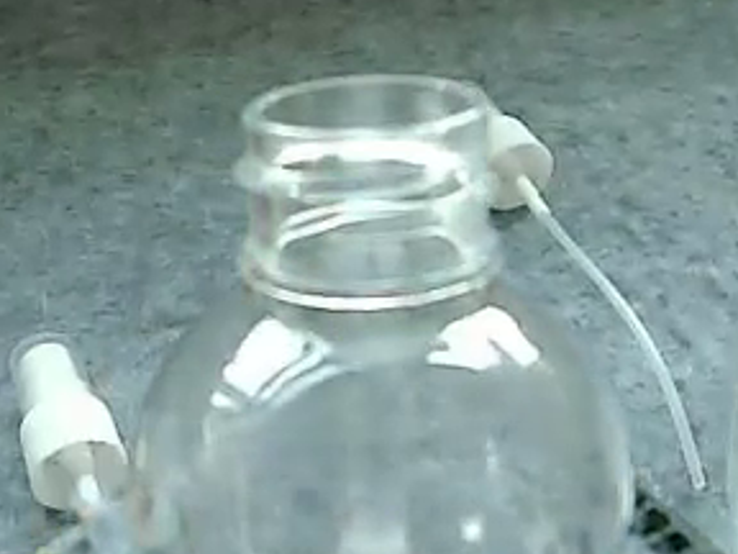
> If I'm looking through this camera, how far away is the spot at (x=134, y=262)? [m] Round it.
I'd say 0.32 m.
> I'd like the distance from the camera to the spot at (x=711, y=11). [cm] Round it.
43 cm from the camera.
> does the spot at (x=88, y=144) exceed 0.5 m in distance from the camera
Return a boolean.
false
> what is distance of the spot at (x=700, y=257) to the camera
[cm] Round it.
Depth: 34 cm.
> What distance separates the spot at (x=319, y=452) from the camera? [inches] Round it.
It's about 4 in away.
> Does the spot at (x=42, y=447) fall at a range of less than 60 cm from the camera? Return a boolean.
true
